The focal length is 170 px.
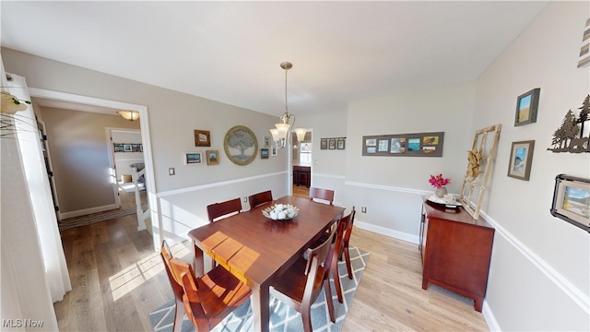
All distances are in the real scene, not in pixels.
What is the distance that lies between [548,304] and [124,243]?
4.40 m

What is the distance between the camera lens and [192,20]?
1239mm

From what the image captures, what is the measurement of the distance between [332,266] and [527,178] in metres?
1.54

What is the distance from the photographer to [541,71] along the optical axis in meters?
1.11

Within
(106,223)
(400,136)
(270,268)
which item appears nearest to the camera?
(270,268)

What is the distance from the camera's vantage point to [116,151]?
5664 mm

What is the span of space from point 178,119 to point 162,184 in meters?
1.00

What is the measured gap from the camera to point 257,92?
274 cm

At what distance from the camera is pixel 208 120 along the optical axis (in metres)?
3.03

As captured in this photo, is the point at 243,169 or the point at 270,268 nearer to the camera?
the point at 270,268

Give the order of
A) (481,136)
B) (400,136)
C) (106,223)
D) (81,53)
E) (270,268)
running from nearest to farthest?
(270,268) < (81,53) < (481,136) < (400,136) < (106,223)

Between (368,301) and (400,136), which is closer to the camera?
(368,301)

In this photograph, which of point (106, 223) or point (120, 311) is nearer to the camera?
point (120, 311)

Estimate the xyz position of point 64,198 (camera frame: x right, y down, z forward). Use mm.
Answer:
(-4794, 682, 3613)

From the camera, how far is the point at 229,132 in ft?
11.0

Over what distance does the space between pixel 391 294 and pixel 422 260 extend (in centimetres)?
65

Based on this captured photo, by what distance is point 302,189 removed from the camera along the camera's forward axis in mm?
6504

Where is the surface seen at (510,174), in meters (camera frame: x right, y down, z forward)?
(1.64, 0.07, 1.32)

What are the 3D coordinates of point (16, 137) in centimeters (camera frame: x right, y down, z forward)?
(-202, -20, 126)

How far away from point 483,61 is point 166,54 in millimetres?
3181

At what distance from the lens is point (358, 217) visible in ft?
10.9

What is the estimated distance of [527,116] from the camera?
1.18 m

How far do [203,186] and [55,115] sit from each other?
3477 mm
